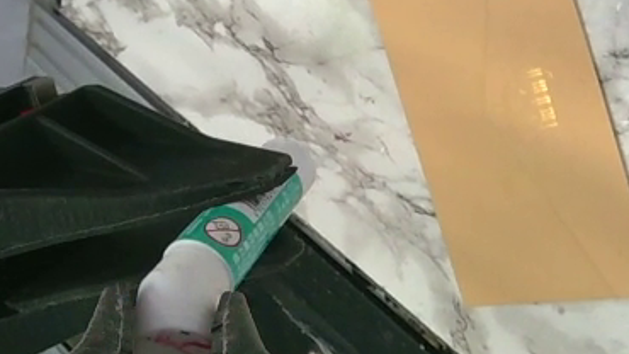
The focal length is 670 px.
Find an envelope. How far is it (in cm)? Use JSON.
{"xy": [473, 4], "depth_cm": 35.8}
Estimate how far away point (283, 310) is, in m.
0.536
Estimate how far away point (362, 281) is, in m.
0.474
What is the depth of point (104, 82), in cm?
65.3
